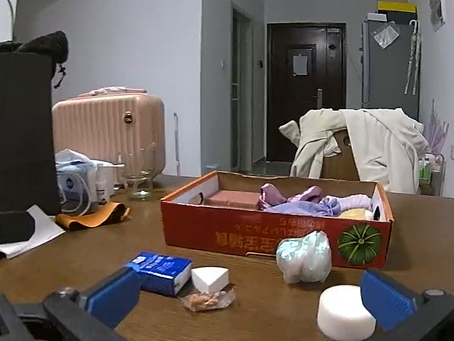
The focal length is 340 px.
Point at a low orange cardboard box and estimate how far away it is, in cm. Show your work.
Pixel: (231, 231)
Edge pixels: (161, 211), (392, 227)
Apparent size = √((392 − 161)² + (227 − 211)²) = 232 px
Physical size ≈ 32.4 cm
Distance from the camera = focal length × physical size ÷ apparent size = 340 × 32.4 ÷ 232 = 47.5 cm
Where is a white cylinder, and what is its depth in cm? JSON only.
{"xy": [343, 320], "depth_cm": 28.5}
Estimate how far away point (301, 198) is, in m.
0.607
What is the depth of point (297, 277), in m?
0.392
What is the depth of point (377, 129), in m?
1.268
